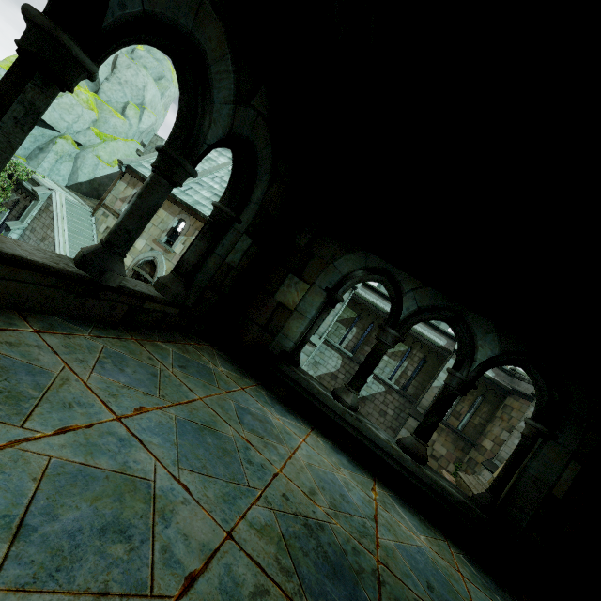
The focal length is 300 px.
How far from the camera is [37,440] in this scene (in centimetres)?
128

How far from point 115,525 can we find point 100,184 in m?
28.4

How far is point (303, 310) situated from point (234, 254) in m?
1.18

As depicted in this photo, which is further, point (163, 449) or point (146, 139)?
point (146, 139)

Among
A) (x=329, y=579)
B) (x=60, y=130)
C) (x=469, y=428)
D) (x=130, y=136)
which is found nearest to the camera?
(x=329, y=579)

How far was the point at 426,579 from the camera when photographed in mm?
2207

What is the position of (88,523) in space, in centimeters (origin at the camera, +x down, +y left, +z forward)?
(83, 79, 112)

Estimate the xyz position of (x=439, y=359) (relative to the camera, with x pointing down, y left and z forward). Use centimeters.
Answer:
(352, -830, 1800)

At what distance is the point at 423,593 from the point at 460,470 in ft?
59.2

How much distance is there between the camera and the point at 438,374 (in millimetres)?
17484

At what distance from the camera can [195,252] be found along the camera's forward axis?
132 inches

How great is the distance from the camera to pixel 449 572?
8.29 feet

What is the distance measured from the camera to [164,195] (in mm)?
2531

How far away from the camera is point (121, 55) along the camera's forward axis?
24.3m

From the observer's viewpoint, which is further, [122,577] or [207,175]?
[207,175]

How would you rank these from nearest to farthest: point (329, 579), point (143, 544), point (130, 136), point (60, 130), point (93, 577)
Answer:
point (93, 577) < point (143, 544) < point (329, 579) < point (60, 130) < point (130, 136)

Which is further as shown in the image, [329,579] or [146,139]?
[146,139]

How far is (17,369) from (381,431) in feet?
11.9

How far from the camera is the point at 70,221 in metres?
18.1

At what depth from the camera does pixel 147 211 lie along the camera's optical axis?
248 centimetres

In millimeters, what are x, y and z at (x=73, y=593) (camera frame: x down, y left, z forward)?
(889, 689, 913)

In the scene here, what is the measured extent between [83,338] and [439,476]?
13.0 feet

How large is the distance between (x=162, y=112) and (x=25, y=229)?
58.5ft
